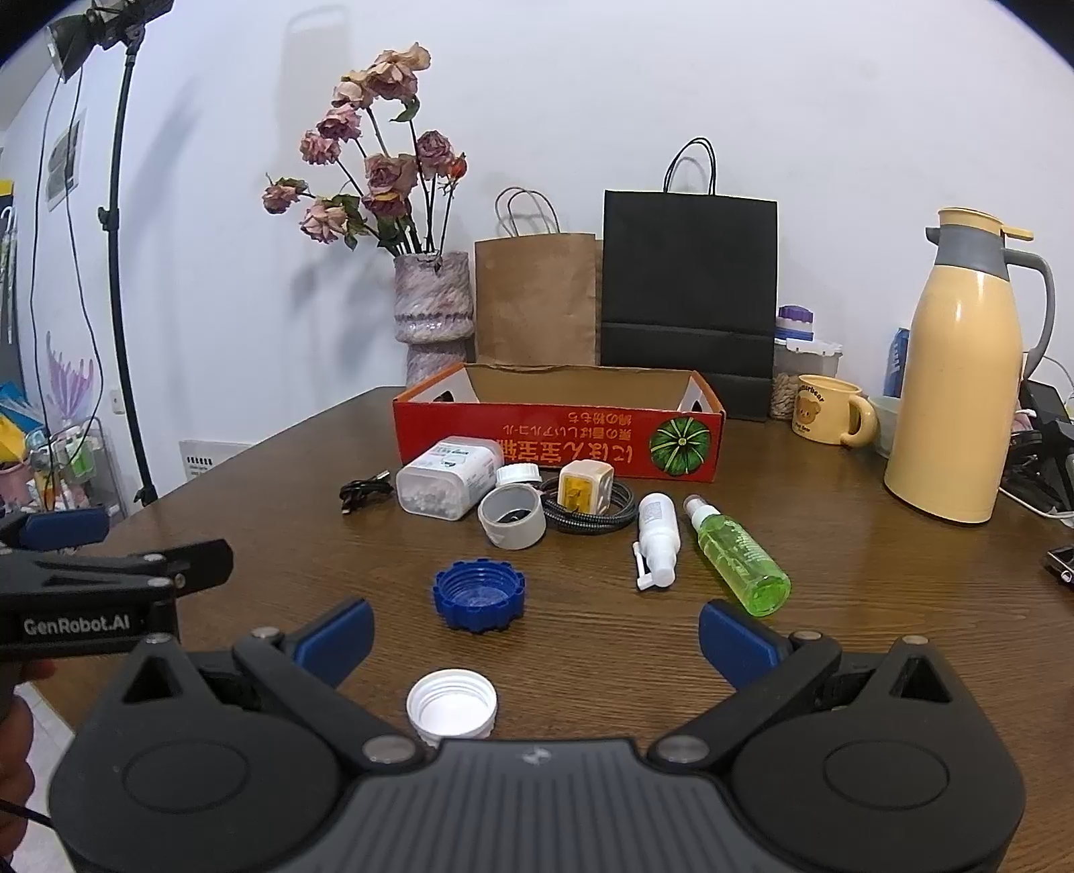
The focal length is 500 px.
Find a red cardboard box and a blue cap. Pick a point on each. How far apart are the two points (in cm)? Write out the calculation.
Red cardboard box: at (558, 440), depth: about 49.2 cm
Blue cap: at (478, 595), depth: about 30.1 cm
Offset in the image plane: about 12.4 cm
Depth offset = 49.2 - 30.1 = 19.1 cm
Straight-line distance = sqrt(offset in the image plane^2 + depth offset^2) = sqrt(12.4^2 + 19.1^2) = 22.8 cm
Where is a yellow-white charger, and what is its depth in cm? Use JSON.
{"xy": [582, 485], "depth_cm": 39.1}
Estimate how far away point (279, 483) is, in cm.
49.6
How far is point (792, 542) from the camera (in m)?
0.37
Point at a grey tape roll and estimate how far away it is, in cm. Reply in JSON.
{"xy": [512, 516], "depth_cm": 38.9}
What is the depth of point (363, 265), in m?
0.89
